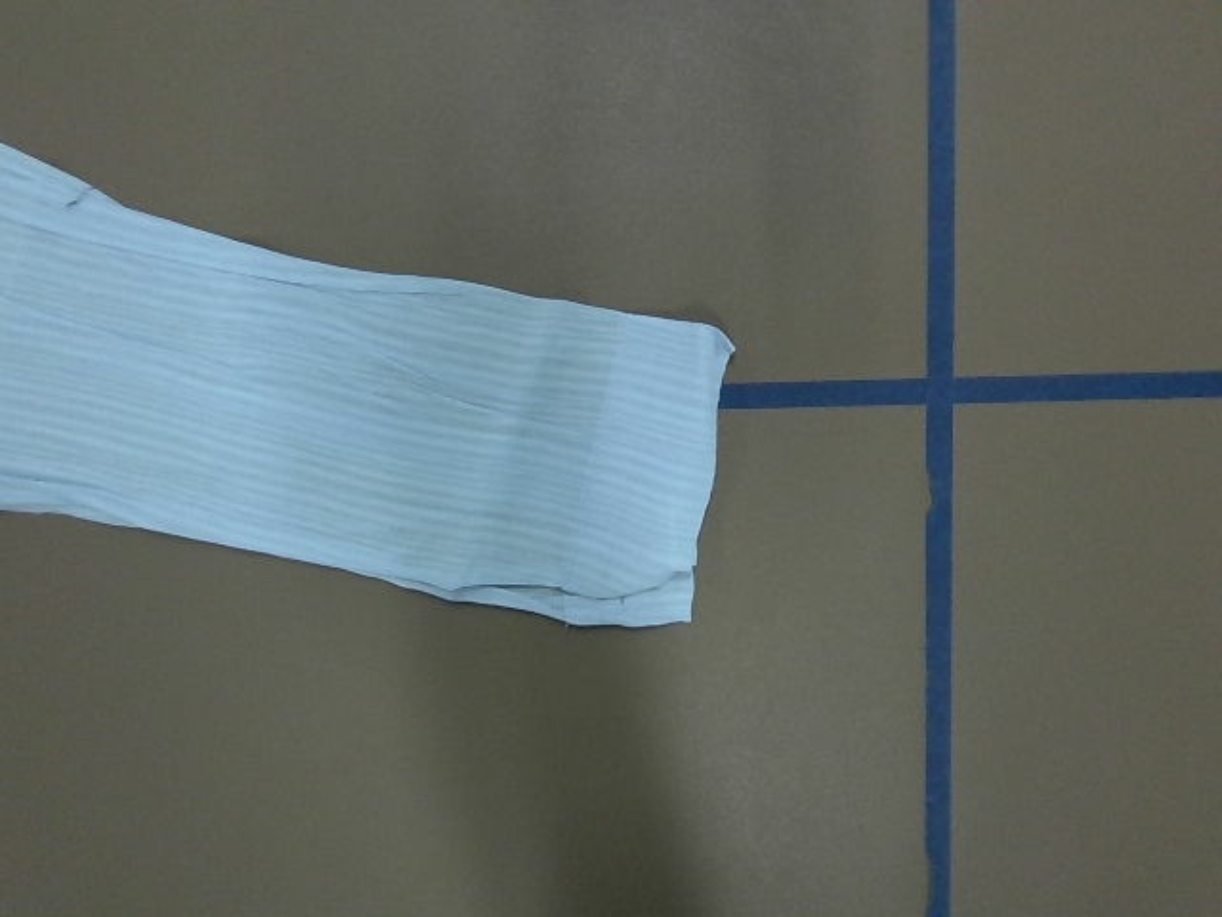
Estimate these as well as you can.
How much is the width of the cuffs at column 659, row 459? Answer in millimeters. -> 48 millimeters
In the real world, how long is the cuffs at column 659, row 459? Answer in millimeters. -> 117 millimeters
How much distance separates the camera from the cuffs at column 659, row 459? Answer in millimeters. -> 341 millimeters
